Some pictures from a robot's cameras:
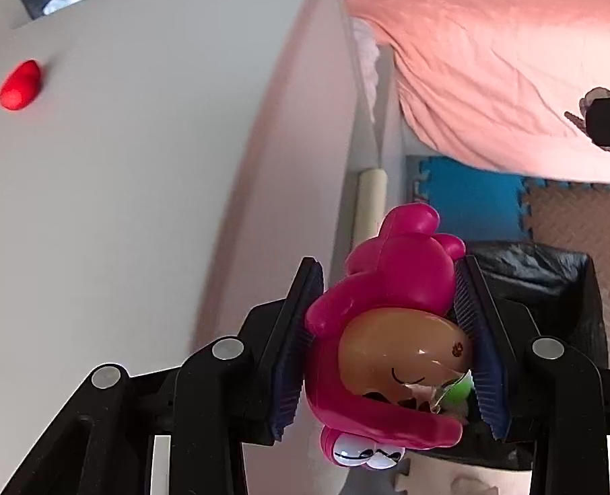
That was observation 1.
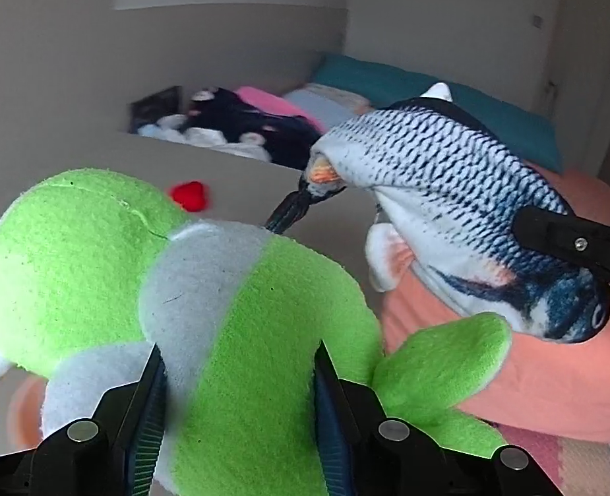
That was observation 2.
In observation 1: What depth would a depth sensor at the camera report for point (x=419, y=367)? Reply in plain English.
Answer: About 0.082 m from the camera.
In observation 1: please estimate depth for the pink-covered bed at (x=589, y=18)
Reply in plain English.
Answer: Maybe 0.529 m.
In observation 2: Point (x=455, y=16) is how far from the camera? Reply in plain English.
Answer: Approximately 2.526 m.
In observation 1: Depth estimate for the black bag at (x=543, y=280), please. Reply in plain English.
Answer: Its depth is about 0.638 m.
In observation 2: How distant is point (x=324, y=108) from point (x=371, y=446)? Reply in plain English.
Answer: It's about 1.315 m.
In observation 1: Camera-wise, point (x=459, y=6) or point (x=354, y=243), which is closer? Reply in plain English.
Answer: Point (x=354, y=243) sits closer.
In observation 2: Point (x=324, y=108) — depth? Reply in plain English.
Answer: It's roughly 1.291 m from the lens.
